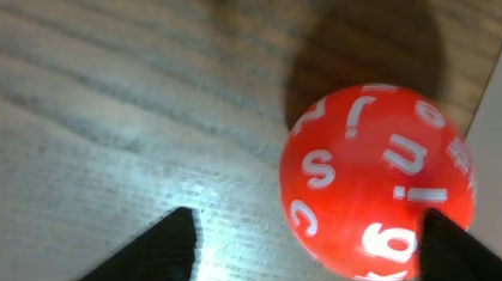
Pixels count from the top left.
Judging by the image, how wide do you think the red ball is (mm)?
56 mm.
